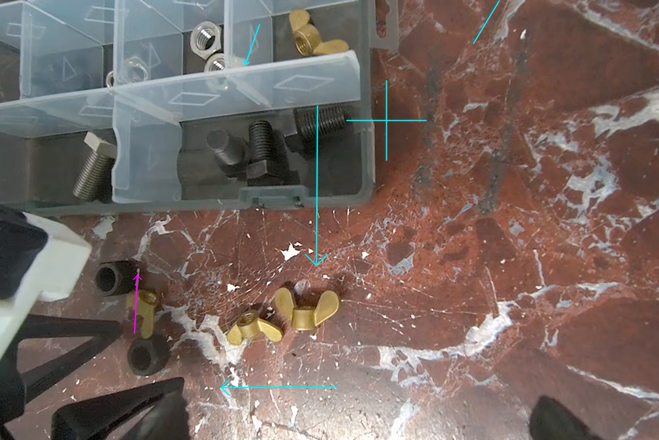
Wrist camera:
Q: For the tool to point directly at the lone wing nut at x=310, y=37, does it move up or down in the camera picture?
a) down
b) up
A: b) up
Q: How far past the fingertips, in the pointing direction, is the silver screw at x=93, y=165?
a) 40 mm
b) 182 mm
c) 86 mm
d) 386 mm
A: b) 182 mm
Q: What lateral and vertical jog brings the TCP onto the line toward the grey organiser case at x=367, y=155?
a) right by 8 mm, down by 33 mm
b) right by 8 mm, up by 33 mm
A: b) right by 8 mm, up by 33 mm
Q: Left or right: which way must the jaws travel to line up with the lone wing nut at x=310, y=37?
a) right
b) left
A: b) left
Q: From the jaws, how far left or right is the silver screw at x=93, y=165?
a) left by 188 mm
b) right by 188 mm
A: a) left by 188 mm
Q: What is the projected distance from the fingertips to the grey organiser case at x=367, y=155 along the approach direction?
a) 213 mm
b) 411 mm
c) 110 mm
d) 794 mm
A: c) 110 mm
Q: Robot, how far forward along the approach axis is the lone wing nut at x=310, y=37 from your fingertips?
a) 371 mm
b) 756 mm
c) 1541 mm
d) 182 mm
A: d) 182 mm
